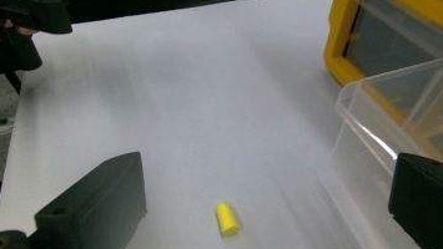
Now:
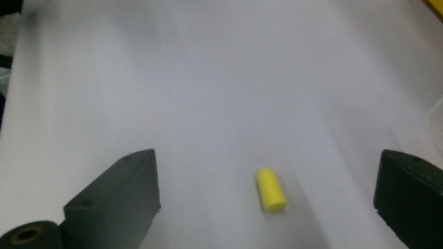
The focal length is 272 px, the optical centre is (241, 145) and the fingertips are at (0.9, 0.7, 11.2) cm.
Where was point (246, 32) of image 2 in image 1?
[207, 101]
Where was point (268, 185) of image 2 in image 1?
[224, 214]
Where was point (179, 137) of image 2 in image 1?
[154, 181]
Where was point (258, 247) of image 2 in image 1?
out of view
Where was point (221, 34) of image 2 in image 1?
[187, 102]
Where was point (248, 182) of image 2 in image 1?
[210, 214]
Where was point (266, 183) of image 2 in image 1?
[223, 213]
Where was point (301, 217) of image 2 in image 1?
[251, 238]
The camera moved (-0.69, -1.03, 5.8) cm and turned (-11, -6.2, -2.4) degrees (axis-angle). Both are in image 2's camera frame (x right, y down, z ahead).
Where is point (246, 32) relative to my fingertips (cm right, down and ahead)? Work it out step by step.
Match in image 1: (207, 101)
Lens distortion: small
Corrected for the turn = (207, 101) rotated by (11, 6.2, 2.4) degrees = (239, 45)
Disparity in y = 45 - 32 = 13 px
Pixels from centre = 45 - 145 = -100 px
Depth = (focal length * move down - pixels from centre * move ahead) / disparity = (272 * (-1.03) - (-100) * 5.8) / 13 = (-280.16 - (-580)) / 13 = 299.84 / 13 = 23.1 cm
Right of the camera = (x - centre x) * depth / focal length = (246 - 241) * 23.1 / 272 = 0.4 cm
Down from the camera = (y - centre y) * depth / focal length = (32 - 145) * 23.1 / 272 = -9.6 cm
Offset = (right, down, depth) - fingertips = (0.4, -9.6, 23.1) - (0.9, 0.7, 11.2) = (-0.5, -10.3, 11.9) cm
Would closing now pinch that exact spot? no
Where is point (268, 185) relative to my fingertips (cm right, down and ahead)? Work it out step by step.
Match in image 1: (224, 214)
Lens distortion: small
Corrected for the turn = (224, 214) rotated by (11, 6.2, 2.4) degrees = (252, 160)
Disparity in y = 160 - 185 = -25 px
Pixels from centre = 160 - 145 = 15 px
Depth = (focal length * move down - pixels from centre * move ahead) / disparity = (272 * (-1.03) - 15 * 5.8) / (-25) = (-280.16 - 87) / (-25) = -367.16 / (-25) = 14.7 cm
Right of the camera = (x - centre x) * depth / focal length = (268 - 241) * 14.7 / 272 = 1.5 cm
Down from the camera = (y - centre y) * depth / focal length = (185 - 145) * 14.7 / 272 = 2.2 cm
Offset = (right, down, depth) - fingertips = (1.5, 2.2, 14.7) - (0.9, 0.7, 11.2) = (0.6, 1.5, 3.5) cm
Would closing now pinch that exact spot? no
